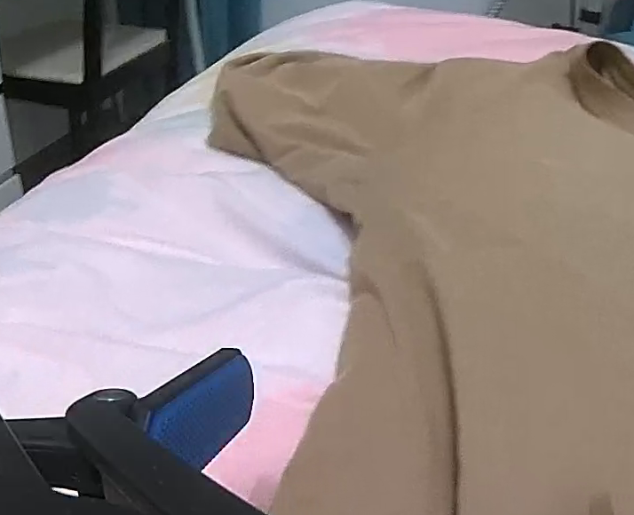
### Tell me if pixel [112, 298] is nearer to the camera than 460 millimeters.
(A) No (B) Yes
(B)

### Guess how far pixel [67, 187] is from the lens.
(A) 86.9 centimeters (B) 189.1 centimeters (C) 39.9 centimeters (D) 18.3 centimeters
(C)

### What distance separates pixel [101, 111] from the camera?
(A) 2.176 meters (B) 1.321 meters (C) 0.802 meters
(B)

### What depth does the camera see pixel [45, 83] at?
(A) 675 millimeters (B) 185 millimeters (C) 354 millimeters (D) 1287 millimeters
(D)

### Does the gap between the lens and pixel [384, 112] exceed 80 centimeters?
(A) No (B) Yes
(A)

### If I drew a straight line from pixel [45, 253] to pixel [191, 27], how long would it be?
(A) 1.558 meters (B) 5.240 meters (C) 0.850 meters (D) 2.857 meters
(A)

